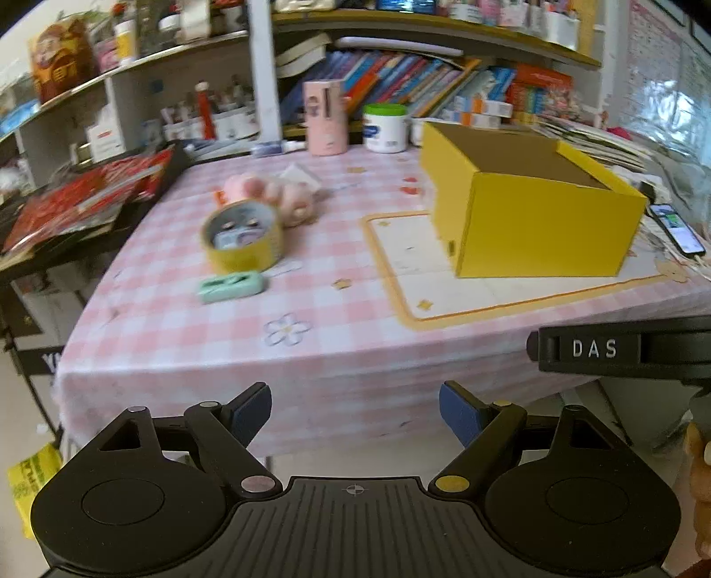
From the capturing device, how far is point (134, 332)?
0.280 metres

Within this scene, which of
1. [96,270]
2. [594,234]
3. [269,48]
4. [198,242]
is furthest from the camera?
[96,270]

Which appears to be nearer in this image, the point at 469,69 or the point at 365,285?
the point at 365,285

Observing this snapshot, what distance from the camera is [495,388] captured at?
0.336 meters

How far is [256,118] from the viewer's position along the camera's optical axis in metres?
0.754

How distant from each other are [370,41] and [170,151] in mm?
497

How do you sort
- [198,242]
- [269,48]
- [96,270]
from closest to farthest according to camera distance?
[198,242], [269,48], [96,270]

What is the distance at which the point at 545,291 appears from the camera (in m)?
0.315

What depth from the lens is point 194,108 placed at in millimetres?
735

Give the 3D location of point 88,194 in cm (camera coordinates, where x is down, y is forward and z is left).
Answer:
(-22.4, 47.4, 53.7)

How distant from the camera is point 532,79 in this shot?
68.3cm

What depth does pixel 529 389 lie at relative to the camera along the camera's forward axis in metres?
0.355

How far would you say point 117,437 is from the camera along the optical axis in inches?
2.77

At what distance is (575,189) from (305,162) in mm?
500

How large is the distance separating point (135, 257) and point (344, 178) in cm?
35.6

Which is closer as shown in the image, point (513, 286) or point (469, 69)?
point (513, 286)

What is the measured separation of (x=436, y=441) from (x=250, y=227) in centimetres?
83.2

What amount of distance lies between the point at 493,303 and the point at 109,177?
2.409 ft

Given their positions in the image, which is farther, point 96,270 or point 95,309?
point 96,270

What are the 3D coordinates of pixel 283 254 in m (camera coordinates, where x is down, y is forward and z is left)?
(-0.059, 0.365, 0.083)

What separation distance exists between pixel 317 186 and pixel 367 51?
479 millimetres

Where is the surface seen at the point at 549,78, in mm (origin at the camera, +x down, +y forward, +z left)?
(-671, 676, -565)

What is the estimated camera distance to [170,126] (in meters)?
0.715
